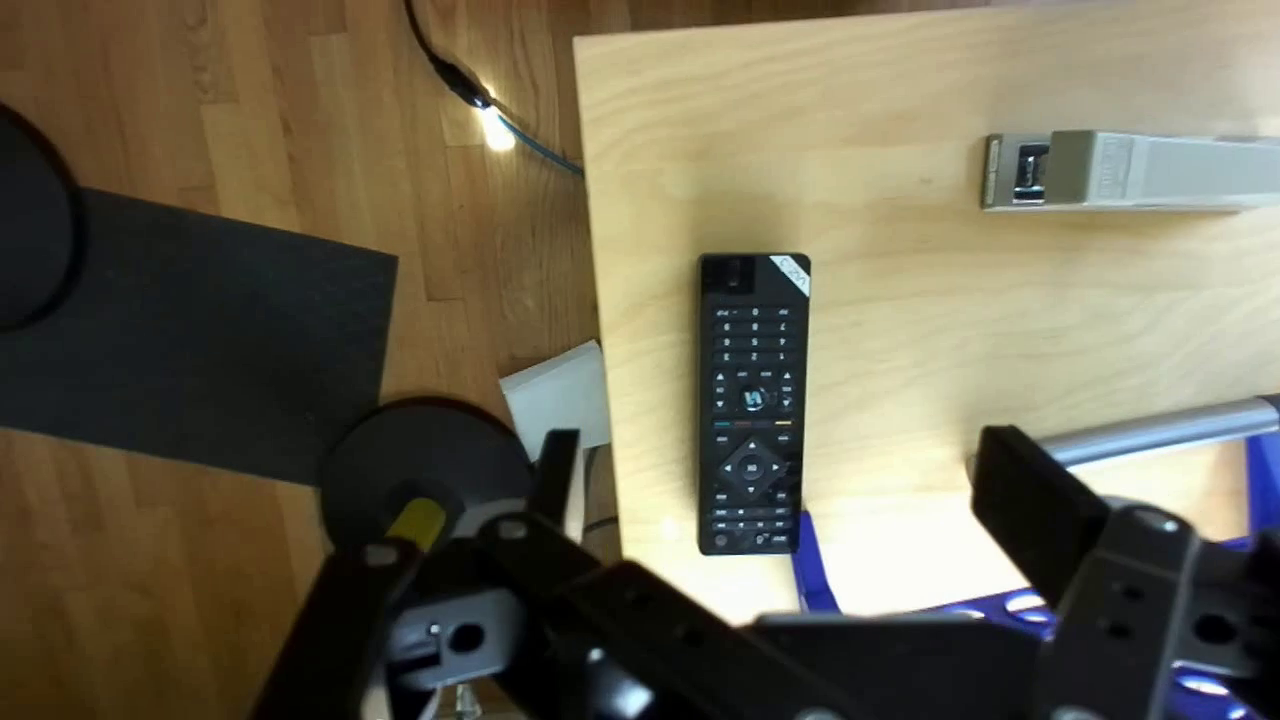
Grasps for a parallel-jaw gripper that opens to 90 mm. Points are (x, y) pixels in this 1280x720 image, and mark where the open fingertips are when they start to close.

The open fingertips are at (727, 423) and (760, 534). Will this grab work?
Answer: No

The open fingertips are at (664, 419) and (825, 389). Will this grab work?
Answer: Yes

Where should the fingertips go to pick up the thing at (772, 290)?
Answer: [[675, 432], [817, 415]]

